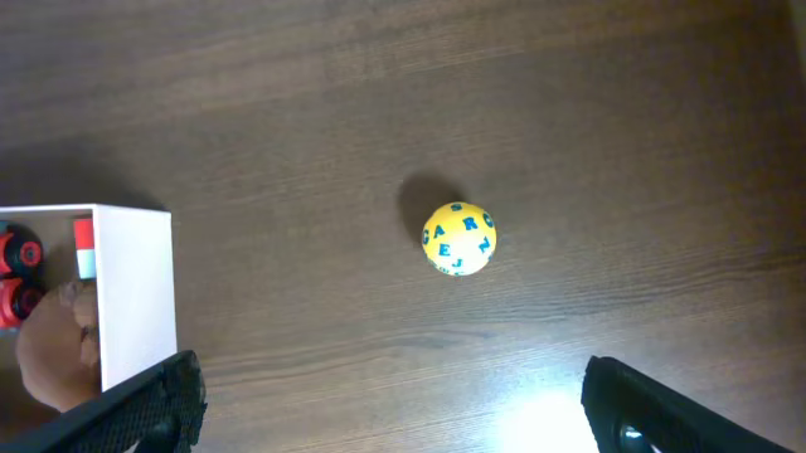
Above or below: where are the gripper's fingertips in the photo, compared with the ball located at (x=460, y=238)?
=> The gripper's fingertips appear below the ball located at (x=460, y=238) in the photo.
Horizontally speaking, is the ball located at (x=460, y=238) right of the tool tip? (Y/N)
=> Y
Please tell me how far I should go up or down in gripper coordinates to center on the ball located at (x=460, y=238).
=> The TCP, moving up or down in the gripper frame to center on the ball located at (x=460, y=238), needs to go 0.081 m down.
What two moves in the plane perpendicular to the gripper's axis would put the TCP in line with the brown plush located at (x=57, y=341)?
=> The in-plane displacement from the gripper axis to the brown plush located at (x=57, y=341) amounts to 0.274 m left and 0.147 m down.
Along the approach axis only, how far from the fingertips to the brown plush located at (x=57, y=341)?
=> Along where the gripper points, the separation between its tips and the brown plush located at (x=57, y=341) is 0.181 m.
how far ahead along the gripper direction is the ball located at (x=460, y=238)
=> The gripper's remaining advance to be level with the ball located at (x=460, y=238) is 0.235 m.
